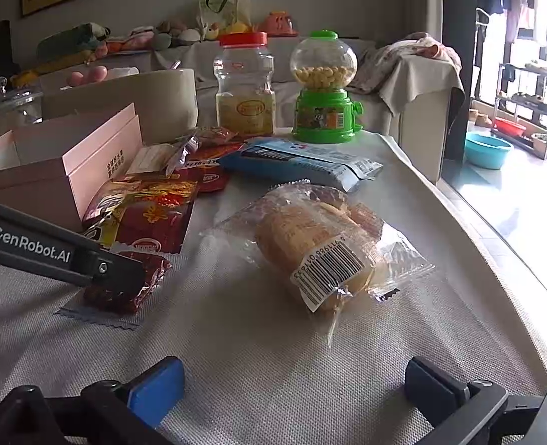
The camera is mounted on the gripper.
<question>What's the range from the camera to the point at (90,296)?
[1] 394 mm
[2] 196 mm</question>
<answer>2</answer>
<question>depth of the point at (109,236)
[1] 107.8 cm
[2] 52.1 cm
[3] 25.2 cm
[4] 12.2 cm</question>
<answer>3</answer>
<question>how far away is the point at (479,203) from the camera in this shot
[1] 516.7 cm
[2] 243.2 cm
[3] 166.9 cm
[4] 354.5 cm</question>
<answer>3</answer>
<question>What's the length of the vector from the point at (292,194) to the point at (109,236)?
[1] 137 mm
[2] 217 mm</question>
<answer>1</answer>
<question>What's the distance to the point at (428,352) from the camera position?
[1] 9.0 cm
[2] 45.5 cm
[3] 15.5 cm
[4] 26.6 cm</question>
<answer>3</answer>
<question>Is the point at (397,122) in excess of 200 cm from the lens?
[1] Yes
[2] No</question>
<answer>2</answer>
